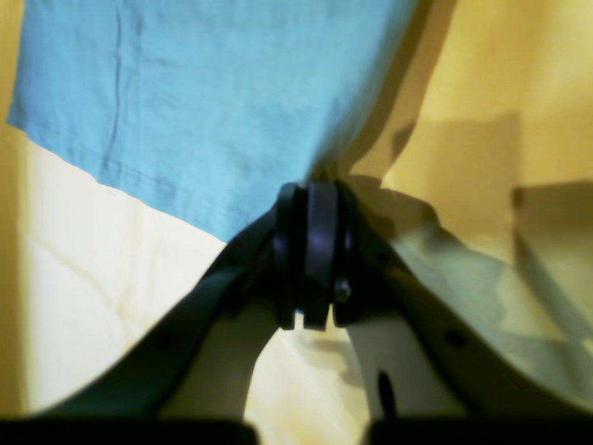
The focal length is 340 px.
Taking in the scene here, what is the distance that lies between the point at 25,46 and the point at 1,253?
22.4 cm

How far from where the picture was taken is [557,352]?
113 mm

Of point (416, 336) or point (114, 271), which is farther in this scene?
point (114, 271)

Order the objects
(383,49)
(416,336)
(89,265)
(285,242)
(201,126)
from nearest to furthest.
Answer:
(416,336), (285,242), (383,49), (201,126), (89,265)

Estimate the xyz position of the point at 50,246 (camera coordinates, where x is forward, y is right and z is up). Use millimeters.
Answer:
(309, -220, -22)

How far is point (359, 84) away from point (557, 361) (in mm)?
127

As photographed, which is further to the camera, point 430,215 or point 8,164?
point 8,164

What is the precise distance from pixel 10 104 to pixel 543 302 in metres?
0.44

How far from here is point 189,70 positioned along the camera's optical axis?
7.47 inches

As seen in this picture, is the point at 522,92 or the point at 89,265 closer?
the point at 522,92

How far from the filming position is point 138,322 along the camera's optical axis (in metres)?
0.25

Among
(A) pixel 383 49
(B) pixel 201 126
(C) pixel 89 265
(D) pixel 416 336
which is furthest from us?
(C) pixel 89 265

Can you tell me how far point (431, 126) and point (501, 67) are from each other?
29 mm

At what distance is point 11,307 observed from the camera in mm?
383

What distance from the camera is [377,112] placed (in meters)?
0.14

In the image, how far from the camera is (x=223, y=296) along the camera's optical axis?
74mm

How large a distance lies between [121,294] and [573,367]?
0.27 m

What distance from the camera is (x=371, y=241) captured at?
0.09 metres

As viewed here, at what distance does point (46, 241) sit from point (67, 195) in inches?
2.59

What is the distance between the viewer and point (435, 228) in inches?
5.12

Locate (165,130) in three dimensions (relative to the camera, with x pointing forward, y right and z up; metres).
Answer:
(0.206, -0.079, 0.055)

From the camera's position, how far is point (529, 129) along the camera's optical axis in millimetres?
109

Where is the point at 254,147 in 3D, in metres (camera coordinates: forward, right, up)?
(0.172, -0.021, 0.038)
